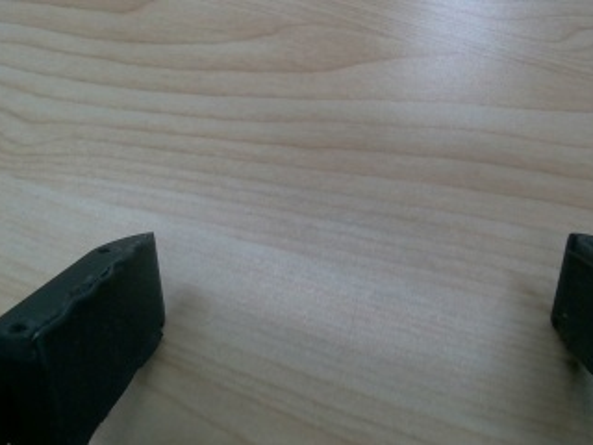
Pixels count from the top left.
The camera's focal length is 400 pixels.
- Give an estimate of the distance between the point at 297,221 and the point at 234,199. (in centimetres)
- Close to 1.9 centimeters.
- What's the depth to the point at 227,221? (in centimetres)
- 11.0 centimeters or so.
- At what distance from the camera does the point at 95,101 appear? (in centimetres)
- It's about 13.2 centimeters away.
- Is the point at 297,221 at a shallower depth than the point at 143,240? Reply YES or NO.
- NO
